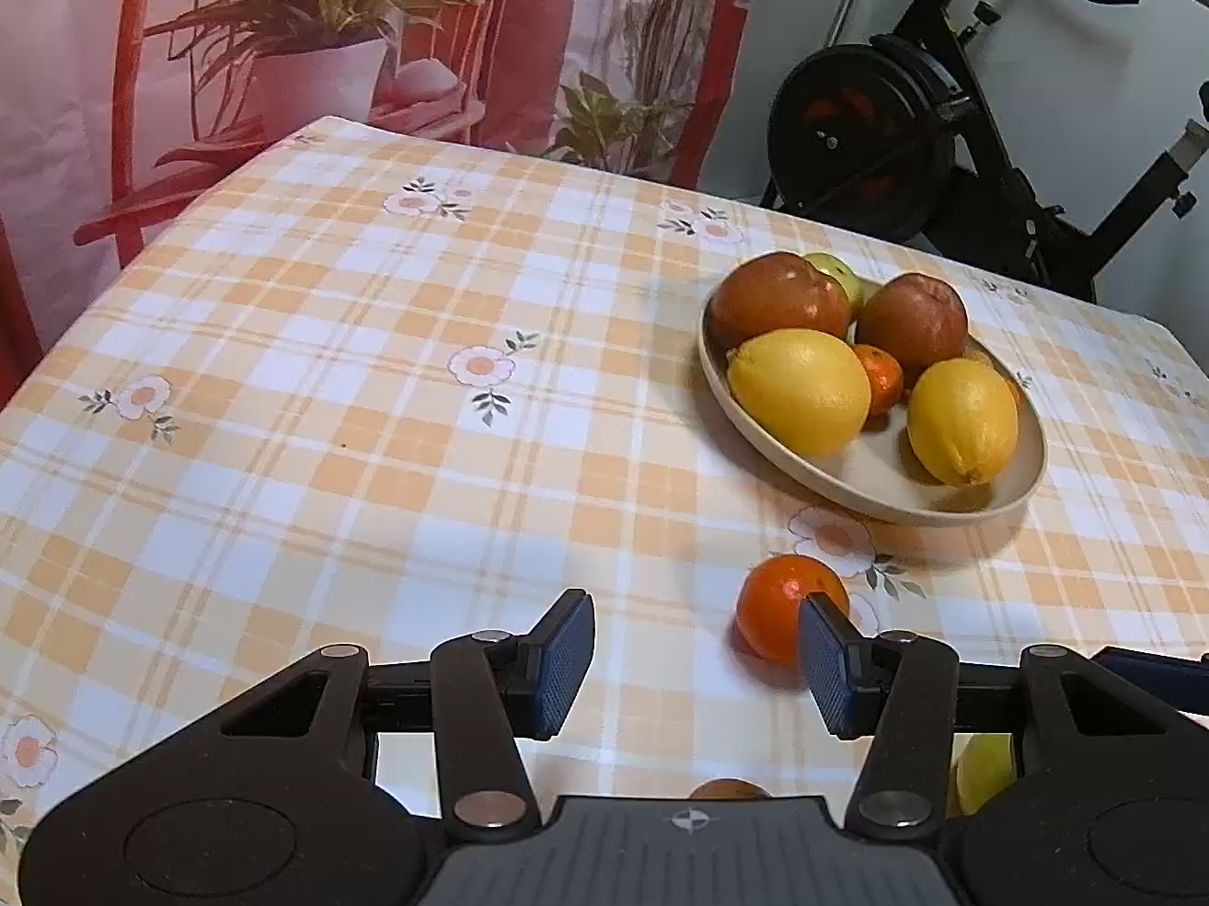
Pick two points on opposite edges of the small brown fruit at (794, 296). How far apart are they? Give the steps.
Actual span ≈ 6.8 cm
Opposite edges: (707, 305), (845, 292)
Span in the image = √((845 - 707)² + (305 - 292)²) = 139 px
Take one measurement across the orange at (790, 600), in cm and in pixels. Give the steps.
Actual span ≈ 3.8 cm
Opposite edges: (747, 643), (826, 565)
Span in the image = √((826 - 747)² + (643 - 565)²) = 111 px
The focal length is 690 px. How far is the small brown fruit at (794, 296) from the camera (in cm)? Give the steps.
Distance = focal length · actual span / span in the image = 690 · 6.8 / 139 = 33.8 cm
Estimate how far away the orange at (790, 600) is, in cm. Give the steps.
Distance = focal length · actual span / span in the image = 690 · 3.8 / 111 = 23.6 cm
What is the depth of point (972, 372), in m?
0.305
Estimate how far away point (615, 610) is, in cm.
23.8
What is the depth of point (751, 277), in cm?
32.3
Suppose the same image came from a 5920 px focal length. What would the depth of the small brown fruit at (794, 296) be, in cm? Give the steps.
Distance = focal length · actual span / span in the image = 5920 · 6.8 / 139 = 289.6 cm
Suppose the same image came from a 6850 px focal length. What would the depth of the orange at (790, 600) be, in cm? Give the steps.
Distance = focal length · actual span / span in the image = 6850 · 3.8 / 111 = 234.5 cm
